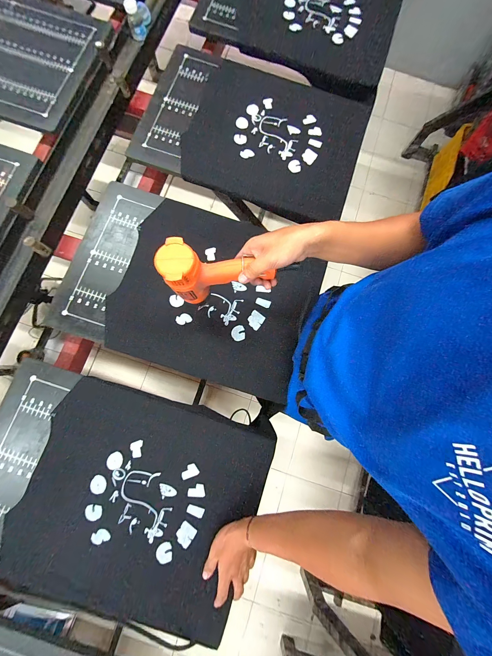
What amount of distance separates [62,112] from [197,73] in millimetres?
398

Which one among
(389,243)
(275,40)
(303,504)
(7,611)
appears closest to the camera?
(389,243)

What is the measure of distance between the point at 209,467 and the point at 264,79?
1072 mm

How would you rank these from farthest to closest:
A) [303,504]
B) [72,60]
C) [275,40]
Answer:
[303,504] → [275,40] → [72,60]

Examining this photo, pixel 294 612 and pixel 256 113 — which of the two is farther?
pixel 294 612

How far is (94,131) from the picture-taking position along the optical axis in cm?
66.1

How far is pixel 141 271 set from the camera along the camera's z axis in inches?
23.06

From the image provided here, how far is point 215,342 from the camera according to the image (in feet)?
1.881

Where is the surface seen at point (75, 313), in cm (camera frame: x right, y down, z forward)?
(-40.4, -3.6, 56.2)

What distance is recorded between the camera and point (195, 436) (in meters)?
0.572

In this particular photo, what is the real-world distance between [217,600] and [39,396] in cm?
55.6

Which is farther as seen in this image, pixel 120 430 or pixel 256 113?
pixel 256 113

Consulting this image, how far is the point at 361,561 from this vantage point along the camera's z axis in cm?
31.2

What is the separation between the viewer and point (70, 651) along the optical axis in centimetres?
47.4

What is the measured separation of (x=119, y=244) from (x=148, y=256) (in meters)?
0.076

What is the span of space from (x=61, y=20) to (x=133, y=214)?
0.694 metres

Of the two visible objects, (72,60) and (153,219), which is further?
(72,60)

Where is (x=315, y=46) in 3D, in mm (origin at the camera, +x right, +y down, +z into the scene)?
(227, -939, 781)

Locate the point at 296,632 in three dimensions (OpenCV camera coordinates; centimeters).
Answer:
(26.9, 164.9, 135.8)

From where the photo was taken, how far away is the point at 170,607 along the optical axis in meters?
0.496

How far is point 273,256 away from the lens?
0.346m

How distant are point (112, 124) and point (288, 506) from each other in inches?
69.07

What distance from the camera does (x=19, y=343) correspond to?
1343mm
